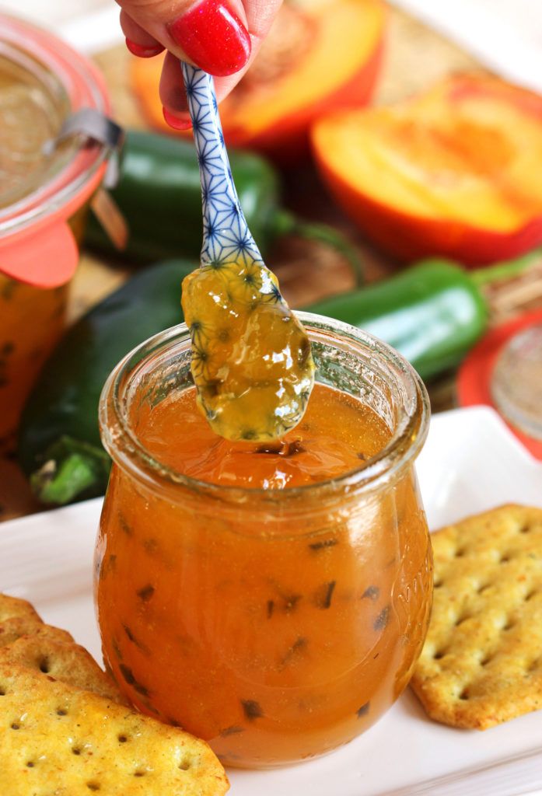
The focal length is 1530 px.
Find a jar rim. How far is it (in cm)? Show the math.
Pixel: (343, 483)
Endpoints: (102, 428), (427, 419)
Apparent span = √((427 - 102)² + (428 - 419)²) = 325 px
Actual span ≈ 6.5 cm
Distance from the camera = focal length · actual span / apparent span = 1530 · 6.5 / 325 = 30.6 cm
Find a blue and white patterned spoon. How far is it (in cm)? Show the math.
Pixel: (239, 305)
Endpoints: (191, 66), (264, 438)
Apparent span = √((264 - 191)² + (438 - 66)²) = 379 px
Actual span ≈ 7.8 cm
Distance from the camera = focal length · actual span / apparent span = 1530 · 7.8 / 379 = 31.5 cm
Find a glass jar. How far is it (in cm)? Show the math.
Pixel: (264, 567)
Endpoints: (248, 765), (302, 312)
Apparent span = √((302 - 248)² + (765 - 312)²) = 456 px
Actual span ≈ 9.2 cm
Distance from the camera = focal length · actual span / apparent span = 1530 · 9.2 / 456 = 30.9 cm
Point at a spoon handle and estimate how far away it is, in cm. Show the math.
Pixel: (215, 177)
Endpoints: (194, 66), (232, 260)
Apparent span = √((232 - 194)² + (260 - 66)²) = 198 px
Actual span ≈ 4.2 cm
Distance from the camera = focal length · actual span / apparent span = 1530 · 4.2 / 198 = 32.5 cm
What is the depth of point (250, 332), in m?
0.310
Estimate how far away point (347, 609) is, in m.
0.306
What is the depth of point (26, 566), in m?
0.380
